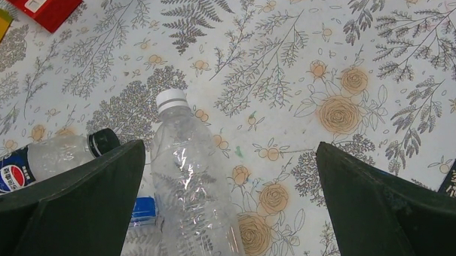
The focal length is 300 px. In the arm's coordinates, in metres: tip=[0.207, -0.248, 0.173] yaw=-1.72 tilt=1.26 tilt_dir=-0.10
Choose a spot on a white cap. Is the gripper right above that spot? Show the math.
White cap: pixel (169, 99)
Going straight down, the gripper lands at: (255, 188)
Offset right in the picture ≈ -0.078 m
Offset up in the picture ≈ 0.079 m
Picture right, in the arm's axes = (cos(yaw), sin(yaw)) = (cos(-1.72), sin(-1.72)) = (-0.149, -0.989)
Picture up, in the arm's axes = (-sin(yaw), cos(yaw)) = (0.989, -0.149)
Move = offset right * picture right + offset up * picture up = -0.078 * (-0.149, -0.989) + 0.079 * (0.989, -0.149) = (0.090, 0.065) m
Target = tip + move = (0.207, -0.248) + (0.090, 0.065) = (0.297, -0.183) m
Distance to move = sqrt(0.090^2 + 0.065^2) = 0.111 m
Lined up (within 0.02 m)? 0.111 >= 0.02, so no
